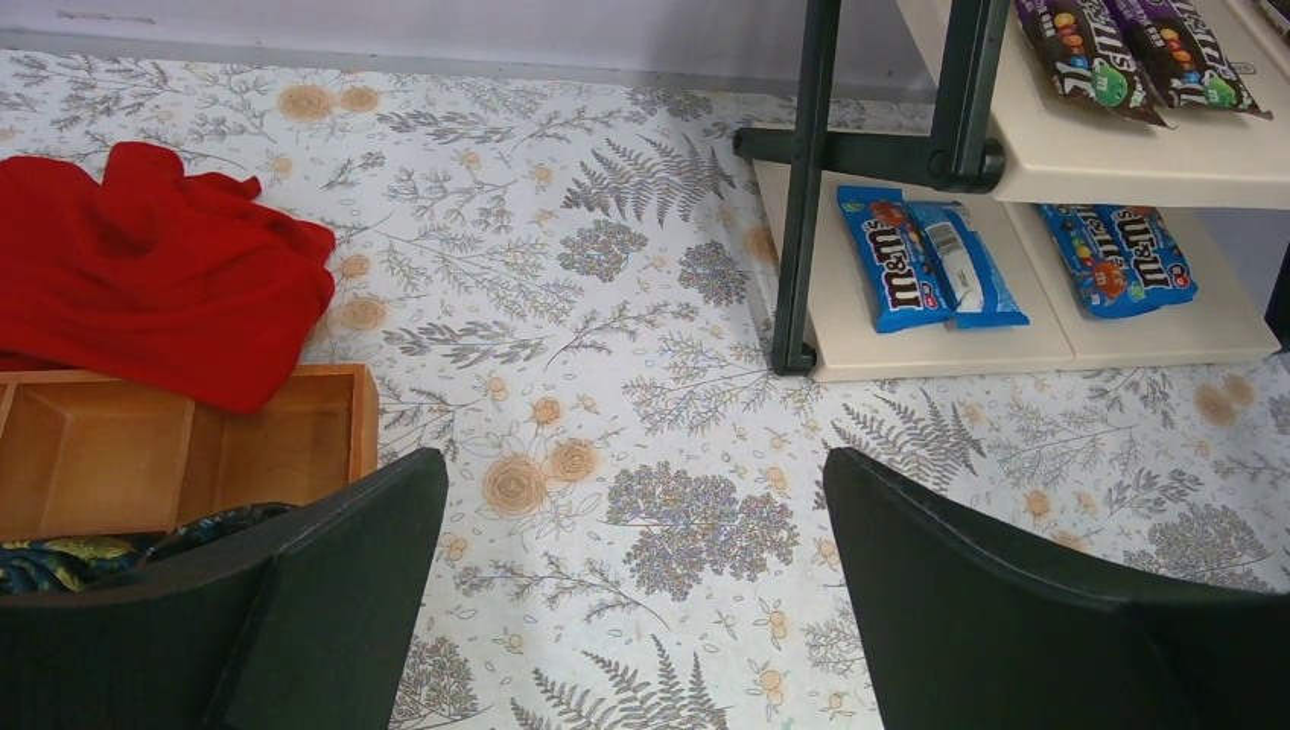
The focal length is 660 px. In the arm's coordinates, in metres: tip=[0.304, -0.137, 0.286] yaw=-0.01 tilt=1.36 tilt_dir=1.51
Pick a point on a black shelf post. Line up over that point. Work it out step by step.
Black shelf post: at (951, 160)
Going straight down, the gripper lands at: (544, 613)
Gap right in the picture ≈ 0.158 m
Gap up in the picture ≈ 0.175 m
Picture right, in the arm's axes = (cos(yaw), sin(yaw)) = (cos(-0.01), sin(-0.01)) = (1.000, -0.010)
Picture up, in the arm's axes = (-sin(yaw), cos(yaw)) = (0.010, 1.000)
Move = gap right × picture right + gap up × picture up = 0.158 × (1.000, -0.010) + 0.175 × (0.010, 1.000) = (0.160, 0.173) m
Target = tip + move = (0.304, -0.137) + (0.160, 0.173) = (0.464, 0.036) m
Length of the move = √(0.160² + 0.173²) = 0.236 m
Lined up before moving (within 0.02 m)? 0.236 ≥ 0.02, so no
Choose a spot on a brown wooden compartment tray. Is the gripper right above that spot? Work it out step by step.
Brown wooden compartment tray: at (127, 460)
Going straight down, the gripper lands at: (544, 613)
Gap right in the picture ≈ -0.245 m
Gap up in the picture ≈ 0.076 m
Picture right, in the arm's axes = (cos(yaw), sin(yaw)) = (cos(-0.01), sin(-0.01)) = (1.000, -0.010)
Picture up, in the arm's axes = (-sin(yaw), cos(yaw)) = (0.010, 1.000)
Move = gap right × picture right + gap up × picture up = -0.245 × (1.000, -0.010) + 0.076 × (0.010, 1.000) = (-0.244, 0.078) m
Target = tip + move = (0.304, -0.137) + (-0.244, 0.078) = (0.060, -0.059) m
Length of the move = √((-0.244)² + 0.078²) = 0.256 m
Lined up (within 0.02 m)? 0.256 ≥ 0.02, so no
